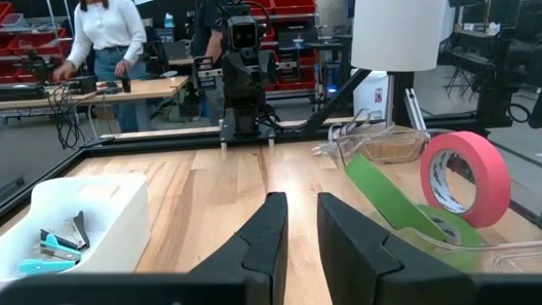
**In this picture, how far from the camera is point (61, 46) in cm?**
About 446.1 cm

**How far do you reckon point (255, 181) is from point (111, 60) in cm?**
About 233.4 cm

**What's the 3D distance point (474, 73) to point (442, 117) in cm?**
About 12.5 cm

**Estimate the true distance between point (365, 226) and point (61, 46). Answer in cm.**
About 542.4 cm

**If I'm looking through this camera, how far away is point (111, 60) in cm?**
About 247.0 cm

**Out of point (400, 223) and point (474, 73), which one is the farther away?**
Point (474, 73)

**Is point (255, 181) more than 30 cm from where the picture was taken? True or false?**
True

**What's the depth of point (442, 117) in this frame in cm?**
About 83.7 cm

